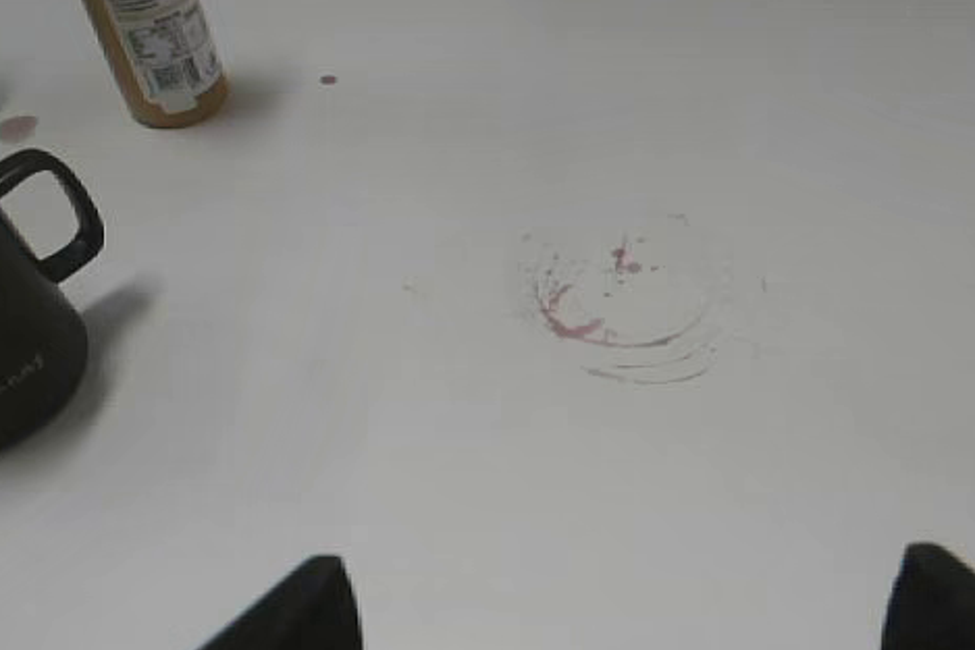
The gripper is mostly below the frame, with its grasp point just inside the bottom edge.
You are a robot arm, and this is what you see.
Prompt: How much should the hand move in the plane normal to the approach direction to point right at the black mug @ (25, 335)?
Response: Left: 219 mm, then down: 56 mm.

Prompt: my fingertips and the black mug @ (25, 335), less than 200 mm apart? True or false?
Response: False.

